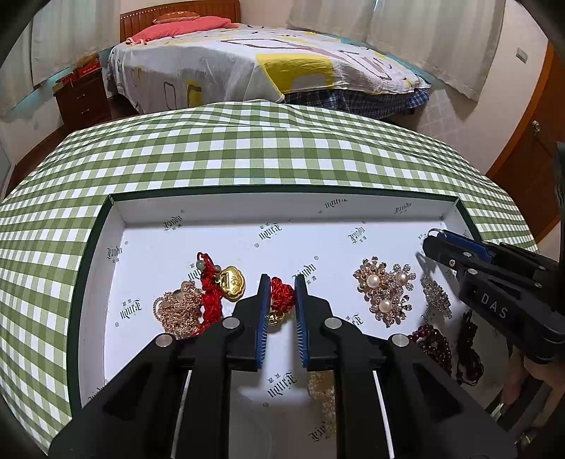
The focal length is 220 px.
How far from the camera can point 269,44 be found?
425mm

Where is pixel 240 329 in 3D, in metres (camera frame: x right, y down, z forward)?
(-0.015, 0.037, 0.072)

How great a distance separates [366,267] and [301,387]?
9.7cm

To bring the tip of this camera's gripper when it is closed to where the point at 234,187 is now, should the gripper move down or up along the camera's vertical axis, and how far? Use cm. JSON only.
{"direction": "up", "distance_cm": 6.2}

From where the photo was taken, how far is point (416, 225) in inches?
7.40

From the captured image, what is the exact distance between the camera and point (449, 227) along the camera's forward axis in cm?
18.9

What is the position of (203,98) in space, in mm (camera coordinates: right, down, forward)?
(-189, -310, 432)

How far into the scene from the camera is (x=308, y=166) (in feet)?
0.708

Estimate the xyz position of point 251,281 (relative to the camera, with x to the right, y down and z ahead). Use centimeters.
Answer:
(-2.0, 3.5, 13.9)

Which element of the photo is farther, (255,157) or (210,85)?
(210,85)

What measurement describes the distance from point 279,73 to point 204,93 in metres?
0.204

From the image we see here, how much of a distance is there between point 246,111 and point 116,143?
0.194 metres

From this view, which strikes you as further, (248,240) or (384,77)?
(384,77)

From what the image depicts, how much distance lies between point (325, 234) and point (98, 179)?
0.812 ft

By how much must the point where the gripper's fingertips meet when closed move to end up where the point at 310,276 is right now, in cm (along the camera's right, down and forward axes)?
(2.0, -0.2, 1.6)

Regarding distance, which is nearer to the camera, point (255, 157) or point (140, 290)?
point (140, 290)

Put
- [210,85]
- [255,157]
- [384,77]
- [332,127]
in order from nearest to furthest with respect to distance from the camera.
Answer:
[255,157]
[332,127]
[210,85]
[384,77]

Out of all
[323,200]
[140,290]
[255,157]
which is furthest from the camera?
[255,157]

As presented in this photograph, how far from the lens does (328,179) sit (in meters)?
0.210

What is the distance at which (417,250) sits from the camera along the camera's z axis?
17.1cm

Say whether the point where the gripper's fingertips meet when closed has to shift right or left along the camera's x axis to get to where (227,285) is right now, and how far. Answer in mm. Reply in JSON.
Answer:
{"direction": "left", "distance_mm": 34}

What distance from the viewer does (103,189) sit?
169 mm

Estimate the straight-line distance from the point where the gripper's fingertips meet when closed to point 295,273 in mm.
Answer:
18

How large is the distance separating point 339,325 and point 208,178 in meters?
0.170

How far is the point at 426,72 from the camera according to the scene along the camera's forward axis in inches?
35.59

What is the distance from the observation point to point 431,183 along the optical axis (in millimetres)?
240

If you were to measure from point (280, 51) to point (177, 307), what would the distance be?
1.599ft
